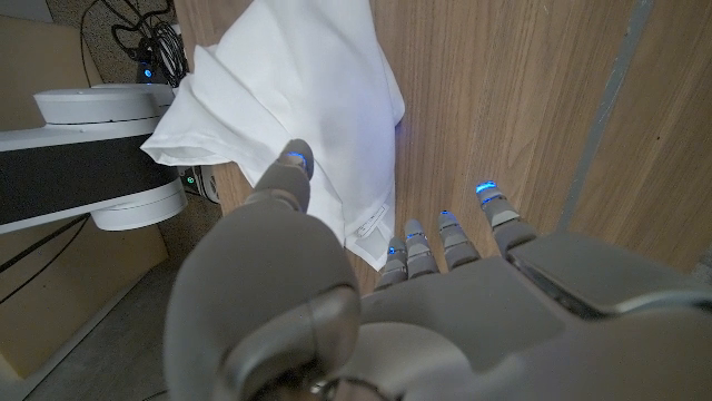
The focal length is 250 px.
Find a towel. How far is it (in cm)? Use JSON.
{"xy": [300, 100], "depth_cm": 21.8}
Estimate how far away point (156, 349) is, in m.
0.97
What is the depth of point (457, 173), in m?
0.31
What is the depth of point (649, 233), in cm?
37.4
